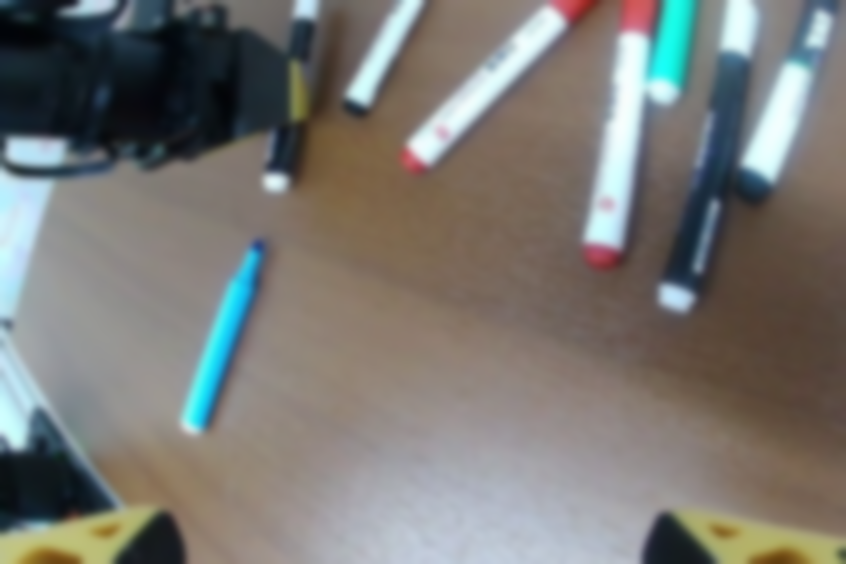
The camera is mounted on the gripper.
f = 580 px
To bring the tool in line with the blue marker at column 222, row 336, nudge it left.
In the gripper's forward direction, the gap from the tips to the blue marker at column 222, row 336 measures 20 cm.
